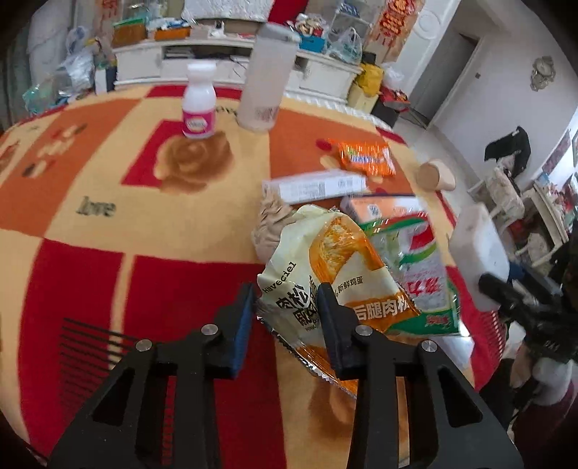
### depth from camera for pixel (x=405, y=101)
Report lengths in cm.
150.8 centimetres

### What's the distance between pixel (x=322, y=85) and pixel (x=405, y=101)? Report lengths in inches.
30.8 inches

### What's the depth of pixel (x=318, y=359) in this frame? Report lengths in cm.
11.2 centimetres

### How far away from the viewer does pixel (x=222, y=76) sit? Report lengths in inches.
49.7 inches

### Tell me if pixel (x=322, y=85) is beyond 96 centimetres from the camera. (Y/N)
Y

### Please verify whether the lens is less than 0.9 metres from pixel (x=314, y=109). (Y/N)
Y

